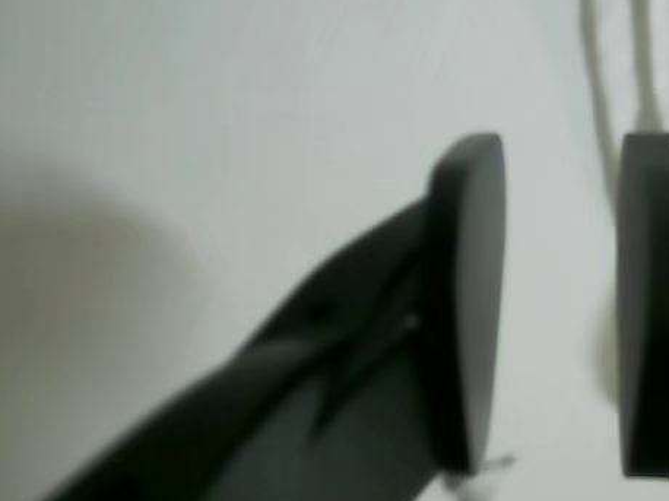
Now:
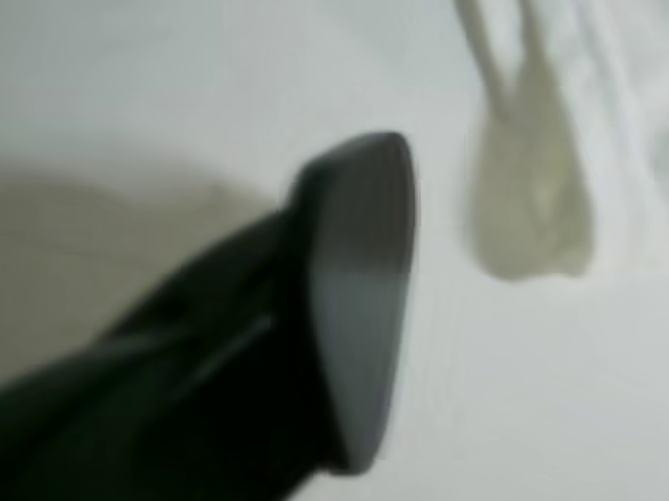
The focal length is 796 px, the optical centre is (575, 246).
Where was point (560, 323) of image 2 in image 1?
hidden
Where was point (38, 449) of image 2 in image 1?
on the gripper
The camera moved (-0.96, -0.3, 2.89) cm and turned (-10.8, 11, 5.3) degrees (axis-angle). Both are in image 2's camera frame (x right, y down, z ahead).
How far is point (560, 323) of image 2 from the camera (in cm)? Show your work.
Match in image 1: hidden, so can't triangulate
Depth: about 16.2 cm
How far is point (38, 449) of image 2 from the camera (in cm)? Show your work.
Match in image 1: it moves with the camera, so can't triangulate
Depth: about 5.9 cm
